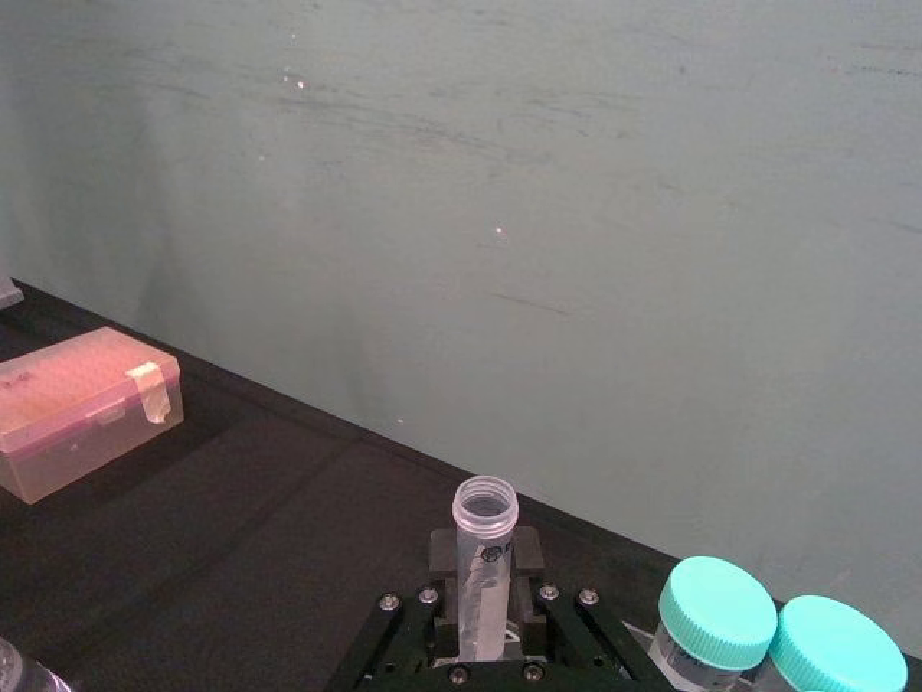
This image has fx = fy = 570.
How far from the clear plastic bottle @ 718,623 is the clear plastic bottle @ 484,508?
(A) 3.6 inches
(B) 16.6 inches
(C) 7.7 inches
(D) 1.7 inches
A
